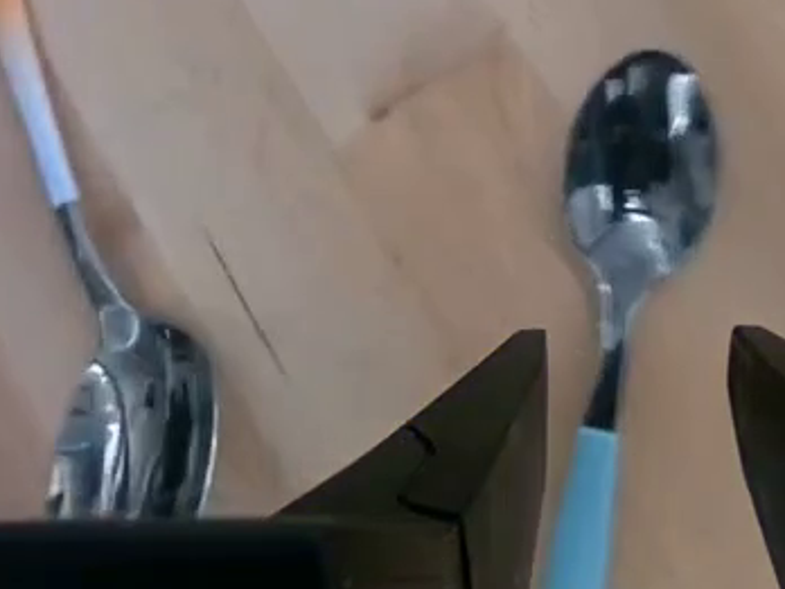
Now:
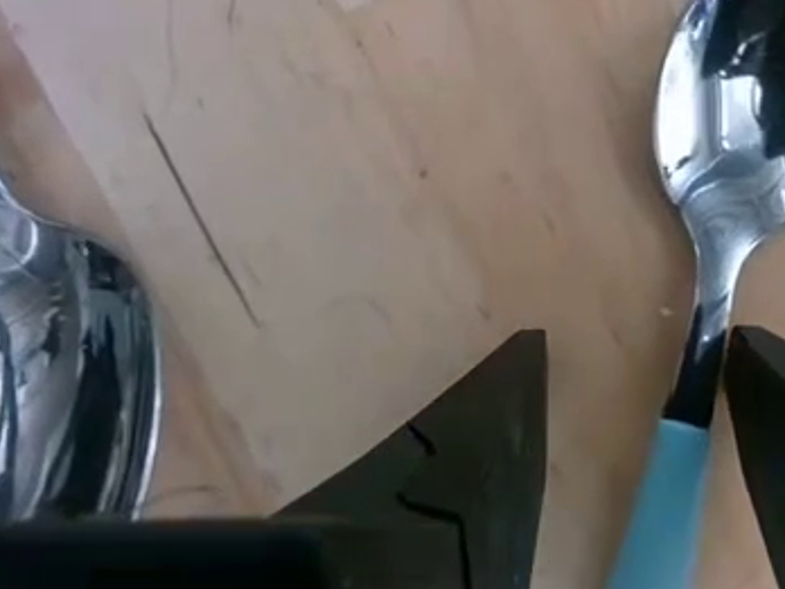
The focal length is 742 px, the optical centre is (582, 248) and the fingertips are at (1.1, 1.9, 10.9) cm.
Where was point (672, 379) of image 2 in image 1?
[586, 400]
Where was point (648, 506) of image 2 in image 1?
[570, 505]
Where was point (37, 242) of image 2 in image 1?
[138, 330]
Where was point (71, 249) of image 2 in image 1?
[159, 334]
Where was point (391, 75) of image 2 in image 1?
[370, 191]
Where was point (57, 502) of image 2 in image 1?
[152, 509]
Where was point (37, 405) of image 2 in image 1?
[141, 442]
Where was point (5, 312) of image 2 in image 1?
[120, 381]
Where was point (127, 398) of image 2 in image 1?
[194, 438]
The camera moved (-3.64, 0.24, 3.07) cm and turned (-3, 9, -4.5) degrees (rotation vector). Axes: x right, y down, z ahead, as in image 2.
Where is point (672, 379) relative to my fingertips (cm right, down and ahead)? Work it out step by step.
In image 1: (586, 400)
Lens distortion: small
With the camera's turn undone = (586, 400) rotated by (3, -9, 4.5) degrees = (459, 357)
Shift in x = 459 - 672 = -213 px
Pixels from centre = 459 - 582 = -123 px
Depth = (focal length * move right - pixels from centre * move ahead) / shift = (742 * (-3.64) - (-123) * 3.07) / (-213) = (-2700.88 - (-377.61)) / (-213) = -2323.27 / (-213) = 10.9 cm
Right of the camera = (x - centre x) * depth / focal length = (672 - 582) * 10.9 / 742 = 1.3 cm
Down from the camera = (y - centre y) * depth / focal length = (379 - 248) * 10.9 / 742 = 1.9 cm
From the fingertips = (right, down, depth) - fingertips = (1.3, 1.9, 10.9) - (1.1, 1.9, 10.9) = (0.2, 0.0, 0.0) cm
Between the fingers? yes
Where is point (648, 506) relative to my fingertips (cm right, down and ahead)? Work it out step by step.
In image 1: (570, 505)
Lens distortion: small
With the camera's turn undone = (570, 505) rotated by (3, -9, 4.5) degrees = (435, 460)
Shift in x = 435 - 648 = -213 px
Pixels from centre = 435 - 582 = -147 px
Depth = (focal length * move right - pixels from centre * move ahead) / shift = (742 * (-3.64) - (-147) * 3.07) / (-213) = (-2700.88 - (-451.29)) / (-213) = -2249.59 / (-213) = 10.6 cm
Right of the camera = (x - centre x) * depth / focal length = (648 - 582) * 10.6 / 742 = 0.9 cm
Down from the camera = (y - centre y) * depth / focal length = (506 - 248) * 10.6 / 742 = 3.7 cm
From the fingertips = (right, down, depth) - fingertips = (0.9, 3.7, 10.6) - (1.1, 1.9, 10.9) = (-0.2, 1.8, -0.3) cm
Between the fingers? maybe
